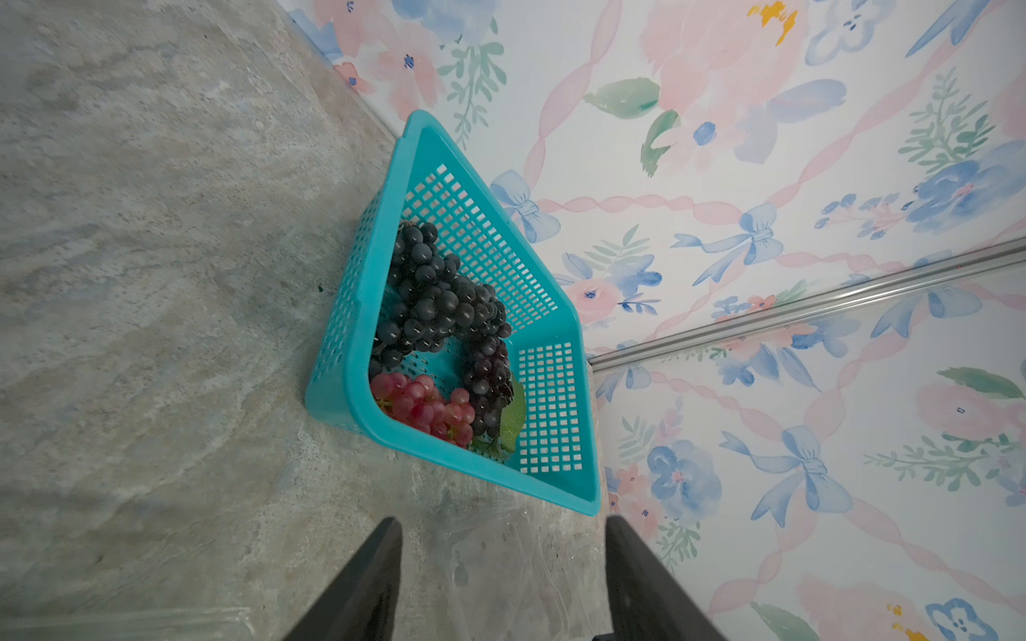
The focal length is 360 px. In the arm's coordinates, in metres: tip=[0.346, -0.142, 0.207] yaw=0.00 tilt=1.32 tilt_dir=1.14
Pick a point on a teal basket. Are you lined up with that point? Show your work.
Teal basket: pixel (436, 190)
Where the gripper would land if lowered straight down: (180, 561)
Offset right in the picture ≈ 0.055 m
Offset up in the picture ≈ 0.287 m
Picture right, in the arm's axes = (cos(yaw), sin(yaw)) = (cos(0.00), sin(0.00)) = (1.000, 0.000)
Picture up, in the arm's axes = (-sin(yaw), cos(yaw)) = (0.000, 1.000)
Move = offset right × picture right + offset up × picture up = 0.055 × (1.000, 0.000) + 0.287 × (0.000, 1.000) = (0.055, 0.287) m
New position = tip + move = (0.346, -0.142) + (0.055, 0.287) = (0.401, 0.145) m
Distance to move = √(0.055² + 0.287²) = 0.292 m
Lined up (within 0.02 m)? 0.292 ≥ 0.02, so no
